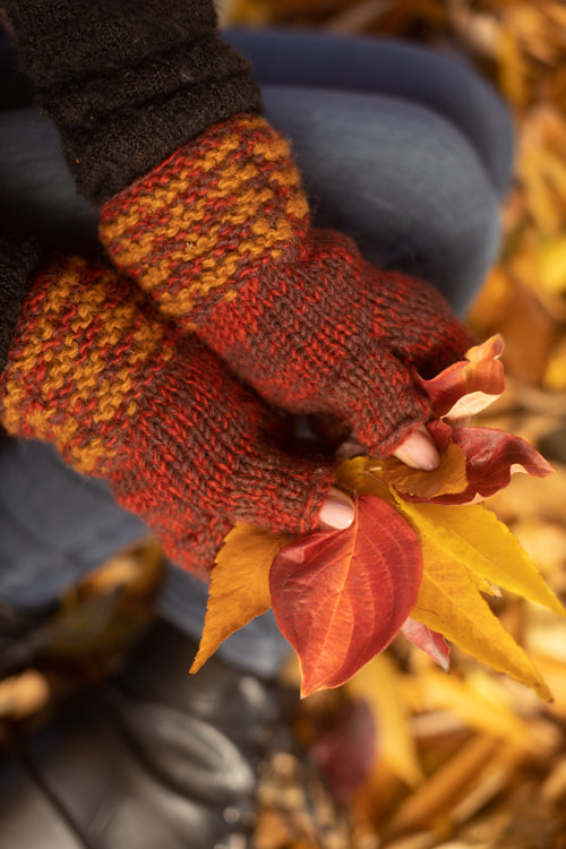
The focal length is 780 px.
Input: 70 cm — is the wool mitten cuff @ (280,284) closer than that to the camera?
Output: yep
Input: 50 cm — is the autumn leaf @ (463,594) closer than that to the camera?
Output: yep
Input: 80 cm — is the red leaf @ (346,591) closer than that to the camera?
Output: yep
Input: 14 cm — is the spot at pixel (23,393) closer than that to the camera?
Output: nope
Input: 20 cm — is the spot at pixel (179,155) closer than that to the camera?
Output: nope
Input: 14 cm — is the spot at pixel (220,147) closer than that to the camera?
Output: nope
